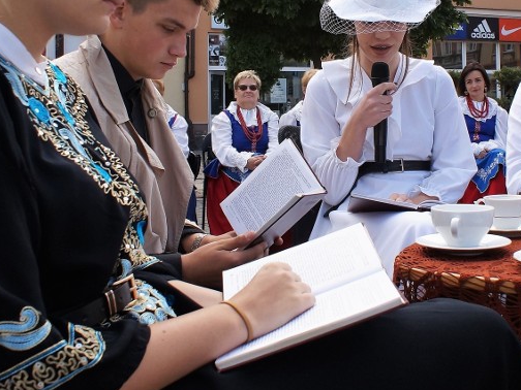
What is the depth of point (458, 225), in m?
1.92
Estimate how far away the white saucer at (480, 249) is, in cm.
194.6
